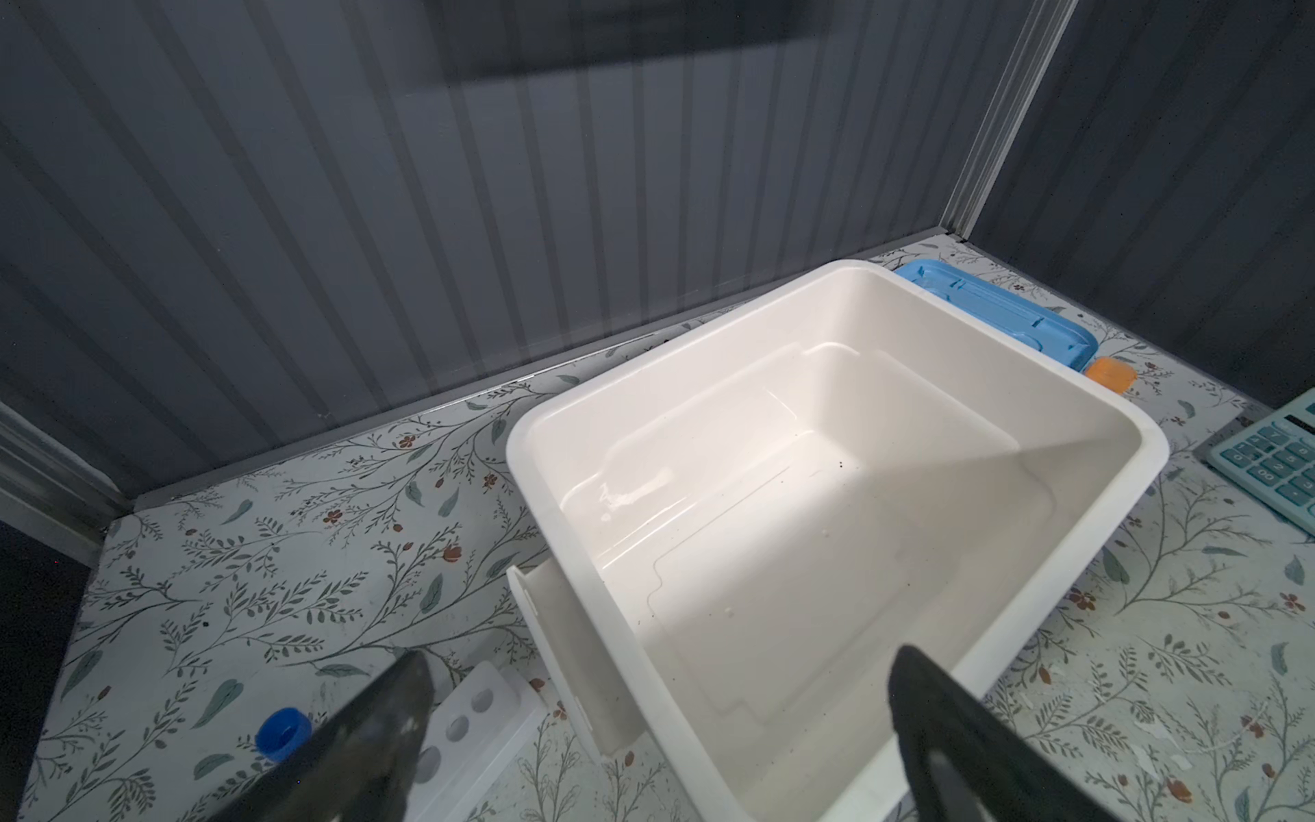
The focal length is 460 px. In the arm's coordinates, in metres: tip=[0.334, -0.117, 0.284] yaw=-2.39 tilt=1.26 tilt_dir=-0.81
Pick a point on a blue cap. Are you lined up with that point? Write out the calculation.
Blue cap: at (285, 729)
Spot straight below the gripper: (666, 775)
Offset right in the image: about -0.149 m
Offset up in the image: about 0.016 m
Image right, in the arm's axes = (cos(yaw), sin(yaw)) = (cos(-2.39), sin(-2.39)) = (-0.731, -0.683)
Image up, in the arm's axes = (-sin(yaw), cos(yaw)) = (0.683, -0.731)
Move = offset right * image right + offset up * image up = -0.149 * (-0.731, -0.683) + 0.016 * (0.683, -0.731) = (0.120, 0.090) m
New position = tip + move = (0.334, -0.117) + (0.120, 0.090) = (0.454, -0.027) m
Distance to move = sqrt(0.120^2 + 0.090^2) = 0.150 m
Lined up (within 0.02 m)? 0.150 >= 0.02, so no
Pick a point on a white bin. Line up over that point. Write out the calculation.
White bin: at (842, 481)
Spot straight below the gripper: (666, 775)
Offset right in the image: about 0.173 m
Offset up in the image: about 0.238 m
Image right, in the arm's axes = (cos(yaw), sin(yaw)) = (cos(-2.39), sin(-2.39)) = (-0.731, -0.683)
Image up, in the arm's axes = (-sin(yaw), cos(yaw)) = (0.683, -0.731)
Move = offset right * image right + offset up * image up = 0.173 * (-0.731, -0.683) + 0.238 * (0.683, -0.731) = (0.036, -0.292) m
New position = tip + move = (0.334, -0.117) + (0.036, -0.292) = (0.370, -0.409) m
Distance to move = sqrt(0.036^2 + (-0.292)^2) = 0.294 m
Lined up already (within 0.02 m)? 0.294 >= 0.02, so no
